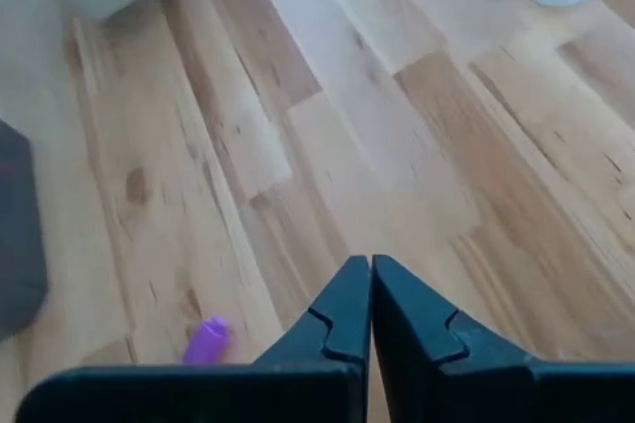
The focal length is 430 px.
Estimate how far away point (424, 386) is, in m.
0.064
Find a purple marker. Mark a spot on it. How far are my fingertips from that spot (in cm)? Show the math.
Where the fingertips would meet: at (374, 272), depth ≈ 10.9 cm
Purple marker: at (212, 336), depth ≈ 24.1 cm
Forward = object depth - fingertip depth = 24.1 - 10.9 = 13.2 cm
Right of the fingertips ≈ -7.7 cm
Down from the fingertips ≈ 5.9 cm
Straight-line distance = √(forward² + right² + down²) = √(13.2² + (-7.7)² + 5.9²) = 16.4 cm
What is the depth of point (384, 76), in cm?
29.2
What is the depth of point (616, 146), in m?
0.232
